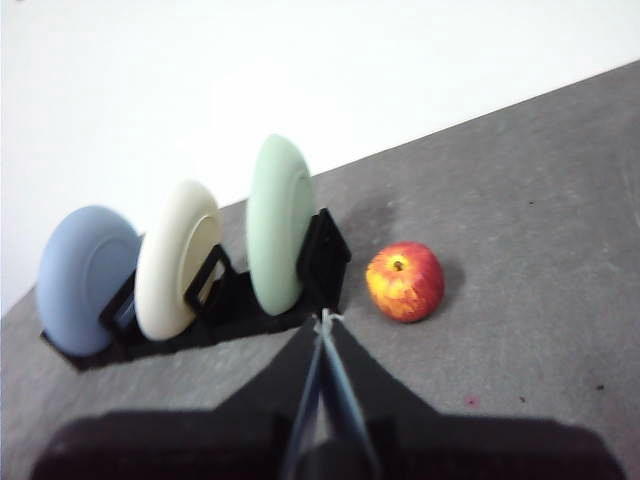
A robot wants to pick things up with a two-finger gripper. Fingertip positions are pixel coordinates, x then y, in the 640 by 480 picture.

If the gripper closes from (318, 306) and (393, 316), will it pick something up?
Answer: No

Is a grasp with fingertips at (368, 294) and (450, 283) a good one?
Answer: Yes

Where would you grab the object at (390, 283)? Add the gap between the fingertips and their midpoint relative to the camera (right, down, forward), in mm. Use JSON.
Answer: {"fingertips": [[364, 304], [451, 266]], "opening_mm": 90, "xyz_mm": [75, 45, 428]}

